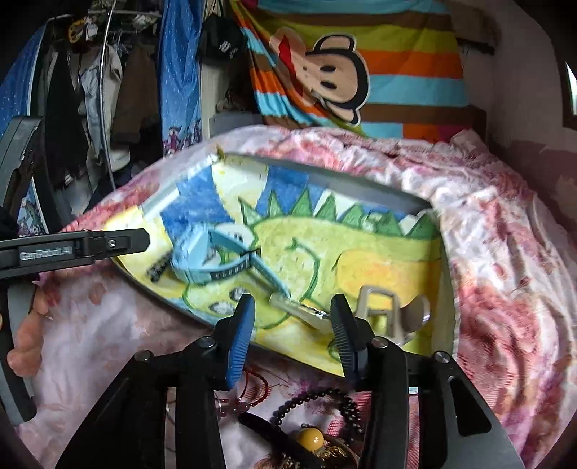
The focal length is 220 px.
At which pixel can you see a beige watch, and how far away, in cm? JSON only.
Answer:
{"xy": [378, 310], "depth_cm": 17.3}

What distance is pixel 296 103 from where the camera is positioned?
109.9cm

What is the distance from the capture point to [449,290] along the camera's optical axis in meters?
0.163

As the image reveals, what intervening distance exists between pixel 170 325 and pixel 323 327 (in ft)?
0.413

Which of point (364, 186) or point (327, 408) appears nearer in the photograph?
point (327, 408)

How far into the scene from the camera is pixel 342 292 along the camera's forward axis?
0.194 meters

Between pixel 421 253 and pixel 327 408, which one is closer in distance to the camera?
pixel 327 408

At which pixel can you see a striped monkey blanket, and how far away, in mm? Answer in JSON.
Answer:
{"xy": [360, 79], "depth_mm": 1082}

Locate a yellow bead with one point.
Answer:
[309,438]

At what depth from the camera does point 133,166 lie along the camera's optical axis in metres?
0.882

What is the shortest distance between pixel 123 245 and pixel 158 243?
3.70 inches

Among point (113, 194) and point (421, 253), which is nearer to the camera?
point (421, 253)

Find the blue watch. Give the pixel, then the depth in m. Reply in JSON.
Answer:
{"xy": [202, 260], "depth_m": 0.196}

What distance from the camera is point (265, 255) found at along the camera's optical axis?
0.223 m

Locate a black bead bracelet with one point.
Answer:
[324,397]

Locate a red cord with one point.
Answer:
(259, 390)

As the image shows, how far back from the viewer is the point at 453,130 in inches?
39.83

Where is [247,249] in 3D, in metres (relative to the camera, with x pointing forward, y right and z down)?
(0.195, -0.038, 0.005)

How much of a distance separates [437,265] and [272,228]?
0.622 ft

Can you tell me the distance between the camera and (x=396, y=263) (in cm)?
21.6

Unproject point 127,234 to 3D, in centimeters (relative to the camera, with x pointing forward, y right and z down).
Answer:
(13.5, -12.4, -0.7)

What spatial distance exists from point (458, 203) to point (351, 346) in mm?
566

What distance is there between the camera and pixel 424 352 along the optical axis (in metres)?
0.144
